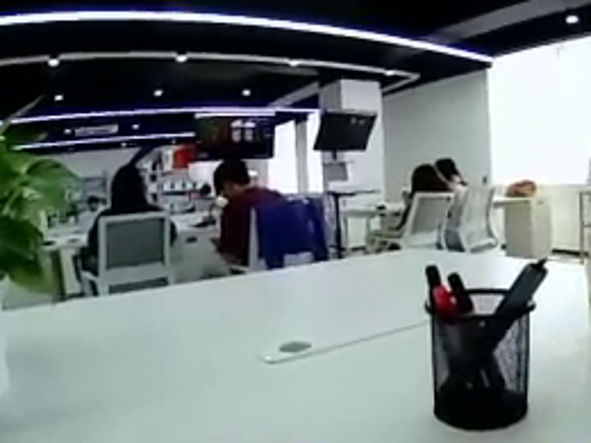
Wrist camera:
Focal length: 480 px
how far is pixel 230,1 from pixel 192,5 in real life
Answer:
0.37 m
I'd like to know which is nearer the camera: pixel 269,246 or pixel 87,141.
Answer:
Pixel 269,246
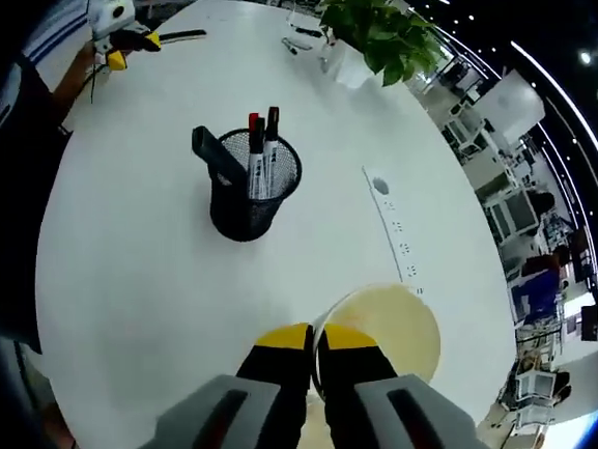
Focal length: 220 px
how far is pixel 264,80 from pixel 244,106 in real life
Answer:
0.13 m
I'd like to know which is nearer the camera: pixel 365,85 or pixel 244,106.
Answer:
Pixel 244,106
